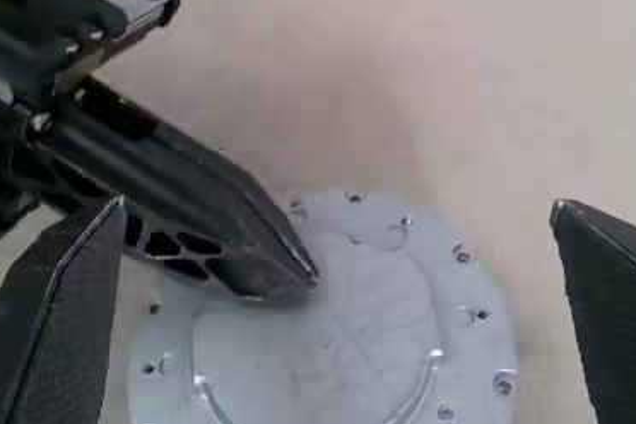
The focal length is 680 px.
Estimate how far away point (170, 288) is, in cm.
17.6
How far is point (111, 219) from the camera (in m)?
0.094
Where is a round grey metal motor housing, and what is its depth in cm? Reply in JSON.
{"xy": [351, 412], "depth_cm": 15.5}
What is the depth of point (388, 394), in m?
0.156
